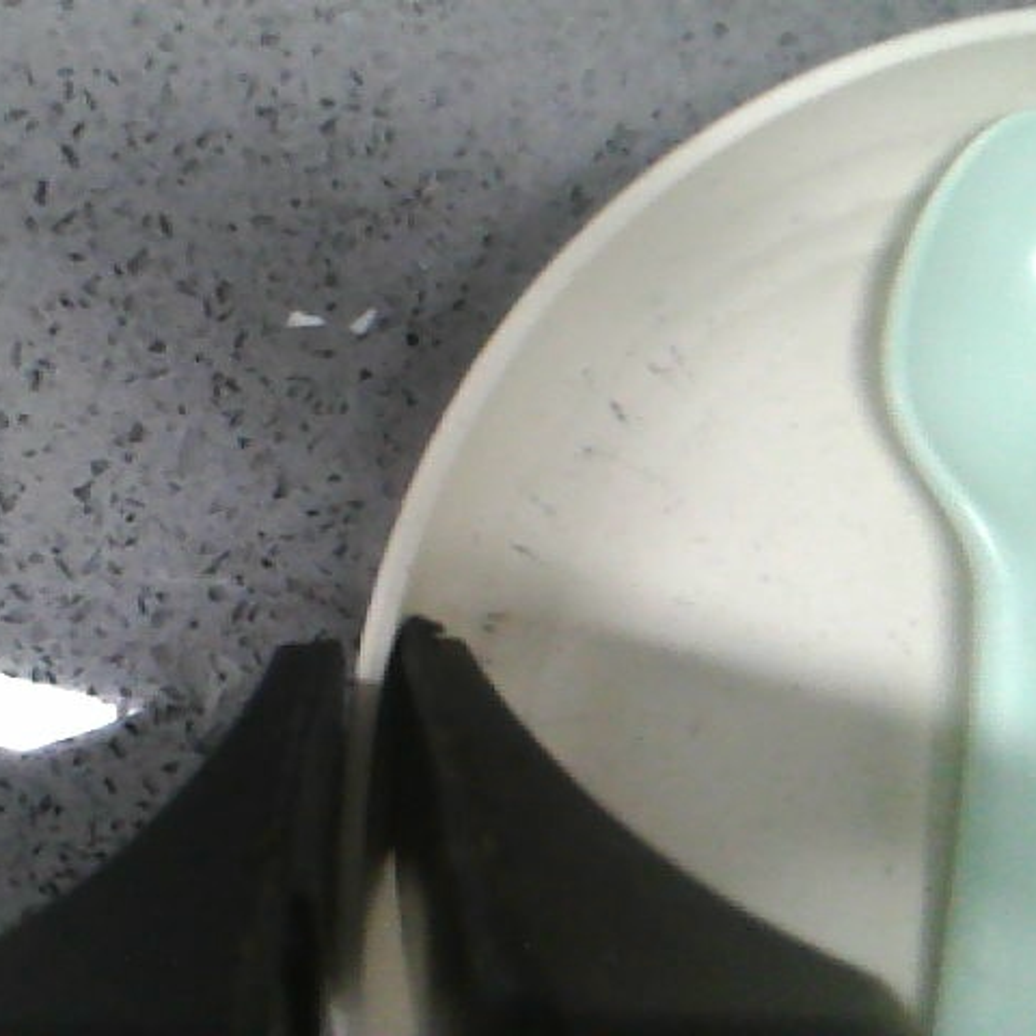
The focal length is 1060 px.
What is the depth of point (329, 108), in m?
0.146
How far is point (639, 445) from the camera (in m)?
0.143
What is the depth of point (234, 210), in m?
0.144
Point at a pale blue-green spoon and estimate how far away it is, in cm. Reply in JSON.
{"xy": [974, 307], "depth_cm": 14.3}
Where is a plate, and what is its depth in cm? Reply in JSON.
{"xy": [672, 523], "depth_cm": 14.3}
